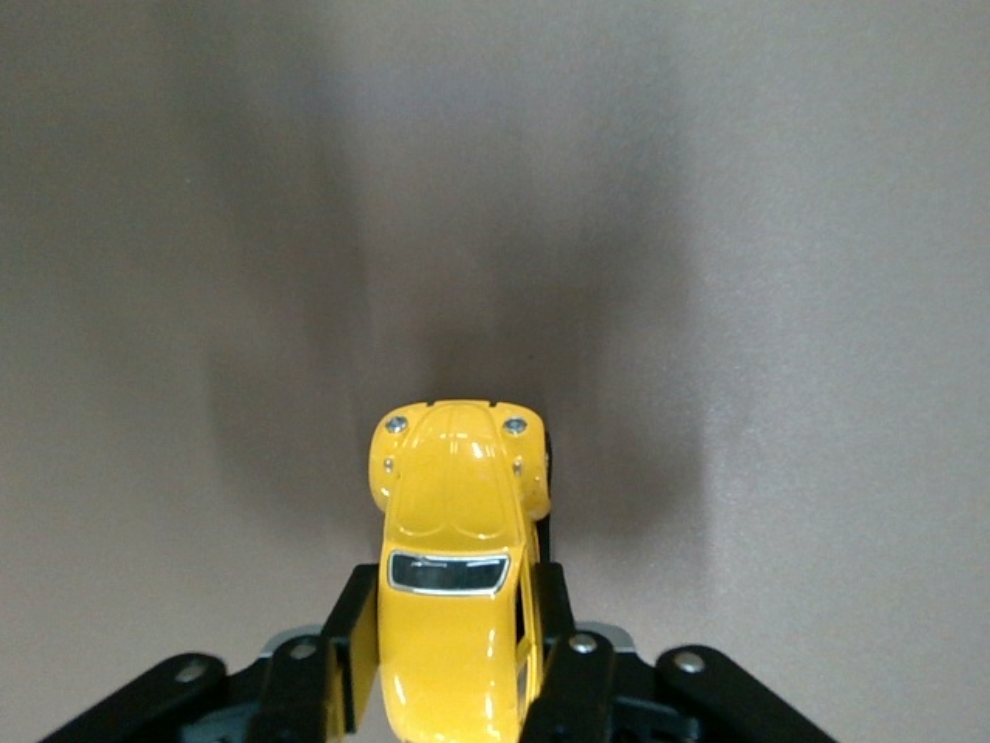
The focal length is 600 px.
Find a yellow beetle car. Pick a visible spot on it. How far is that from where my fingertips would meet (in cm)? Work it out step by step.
Where the fingertips would meet: at (459, 592), depth ≈ 16.4 cm
Yellow beetle car: at (458, 468), depth ≈ 14.5 cm
Ahead = object depth - fingertip depth = 14.5 - 16.4 = -1.9 cm
Right of the fingertips ≈ 0.1 cm
Down from the fingertips ≈ -3.7 cm
Straight-line distance = sqrt(ahead^2 + right^2 + down^2) = sqrt((-1.9)^2 + 0.1^2 + (-3.7)^2) = 4.2 cm
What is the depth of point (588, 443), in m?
0.16
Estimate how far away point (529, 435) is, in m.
0.15
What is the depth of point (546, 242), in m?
0.15
